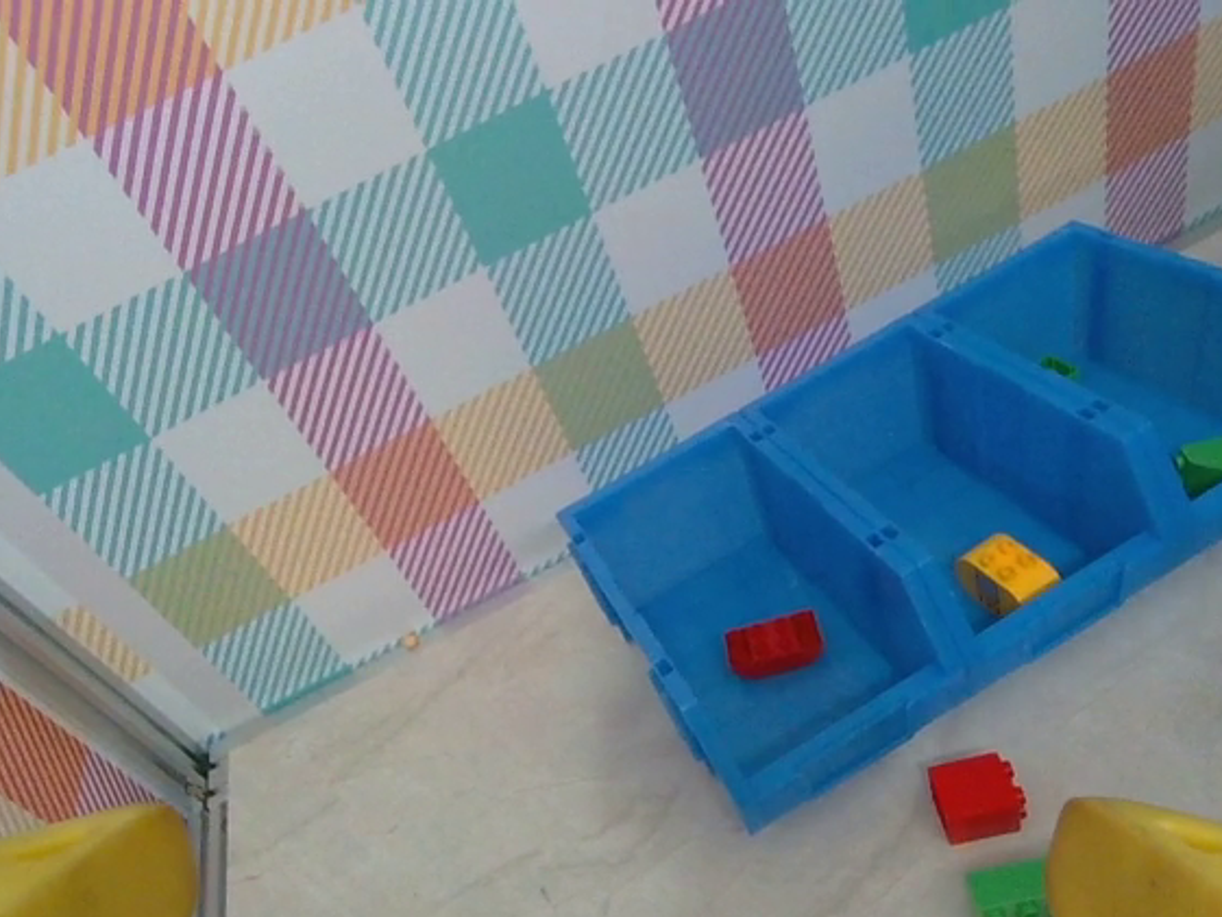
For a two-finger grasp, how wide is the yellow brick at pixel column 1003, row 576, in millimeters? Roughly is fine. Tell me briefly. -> Just about 49 millimeters.
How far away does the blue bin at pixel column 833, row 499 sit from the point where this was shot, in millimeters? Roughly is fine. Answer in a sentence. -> The camera is 528 millimeters from the blue bin at pixel column 833, row 499.
